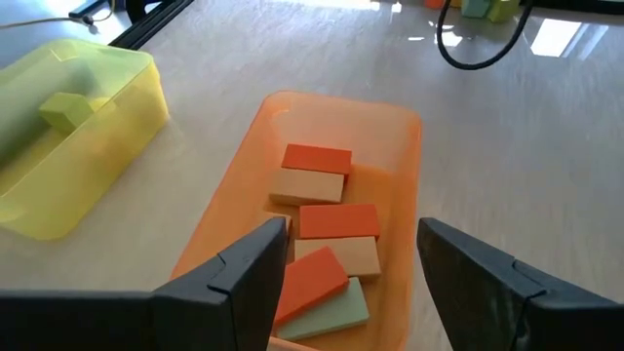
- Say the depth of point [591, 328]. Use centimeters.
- Around 4.4 cm
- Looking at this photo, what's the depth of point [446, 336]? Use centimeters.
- Around 20.9 cm
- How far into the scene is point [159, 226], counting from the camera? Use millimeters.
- Around 264 mm
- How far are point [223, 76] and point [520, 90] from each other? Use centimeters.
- Around 35.2 cm
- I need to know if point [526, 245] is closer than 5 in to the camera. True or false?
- False
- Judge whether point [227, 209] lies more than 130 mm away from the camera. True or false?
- True
